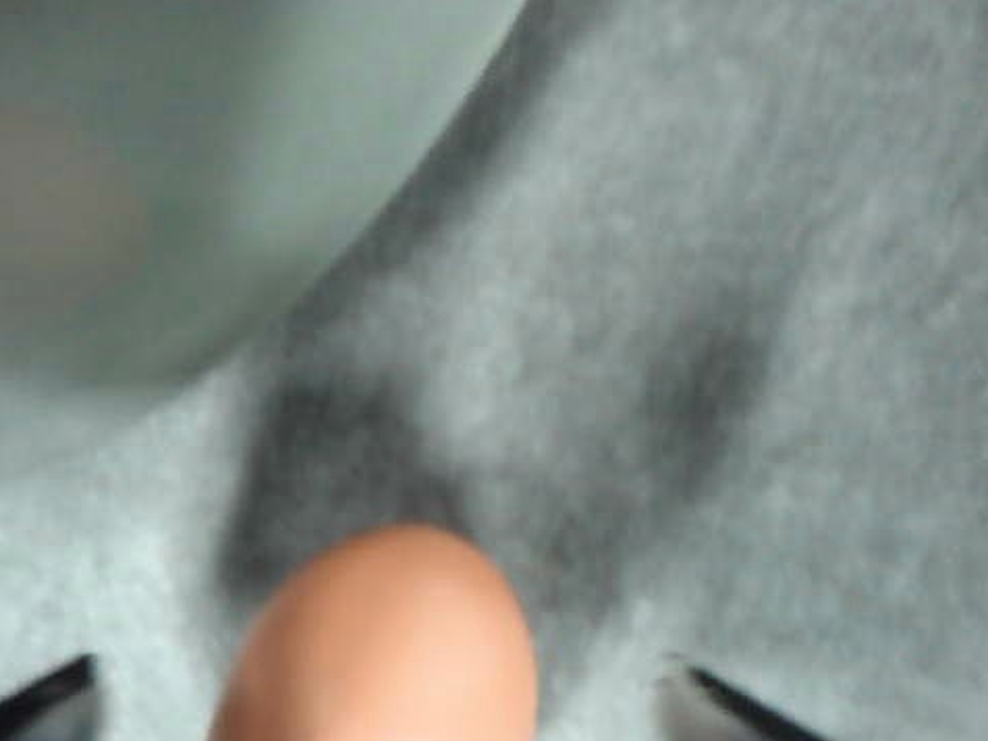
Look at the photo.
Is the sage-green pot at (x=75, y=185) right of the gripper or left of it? Left
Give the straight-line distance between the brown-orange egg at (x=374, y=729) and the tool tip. About 1.8 centimeters
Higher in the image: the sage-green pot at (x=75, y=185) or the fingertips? The sage-green pot at (x=75, y=185)
